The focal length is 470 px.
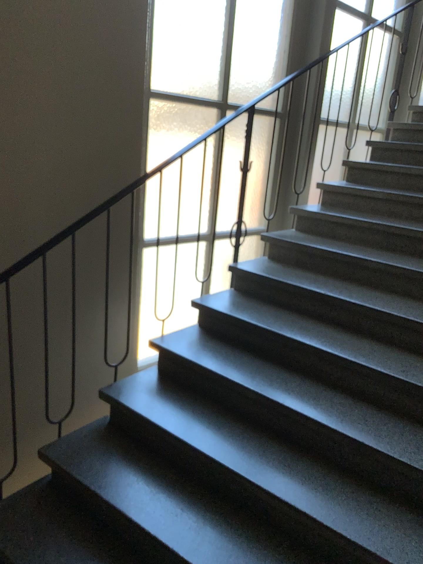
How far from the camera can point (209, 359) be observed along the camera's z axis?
233cm

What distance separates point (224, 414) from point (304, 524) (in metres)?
0.60

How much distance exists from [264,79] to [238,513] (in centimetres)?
281

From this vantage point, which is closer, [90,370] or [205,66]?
[90,370]

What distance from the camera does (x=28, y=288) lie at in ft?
7.21

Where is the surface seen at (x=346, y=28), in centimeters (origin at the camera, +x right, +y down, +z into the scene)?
(104, -190, 364)

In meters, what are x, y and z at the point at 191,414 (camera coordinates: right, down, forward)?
(-0.08, 0.61, 2.10)

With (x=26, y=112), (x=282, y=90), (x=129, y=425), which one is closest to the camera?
(x=26, y=112)

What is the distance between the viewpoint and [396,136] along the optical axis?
3.67m

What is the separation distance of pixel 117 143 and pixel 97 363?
1182mm

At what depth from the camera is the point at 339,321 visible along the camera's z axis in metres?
2.44

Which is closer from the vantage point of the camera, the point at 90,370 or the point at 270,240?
the point at 90,370

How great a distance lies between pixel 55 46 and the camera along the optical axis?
2.03m

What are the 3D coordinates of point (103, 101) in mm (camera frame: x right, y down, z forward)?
(-510, -830, 2256)

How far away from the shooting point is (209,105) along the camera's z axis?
3080mm

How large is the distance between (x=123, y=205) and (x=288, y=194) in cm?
169

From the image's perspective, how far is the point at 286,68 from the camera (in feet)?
11.3

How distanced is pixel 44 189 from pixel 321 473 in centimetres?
168

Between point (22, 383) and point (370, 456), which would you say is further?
point (22, 383)

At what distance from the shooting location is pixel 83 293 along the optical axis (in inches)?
96.0

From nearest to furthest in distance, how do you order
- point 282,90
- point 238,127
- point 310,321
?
1. point 310,321
2. point 282,90
3. point 238,127

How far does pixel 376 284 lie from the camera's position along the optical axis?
2574 millimetres

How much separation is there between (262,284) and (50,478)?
1456 millimetres
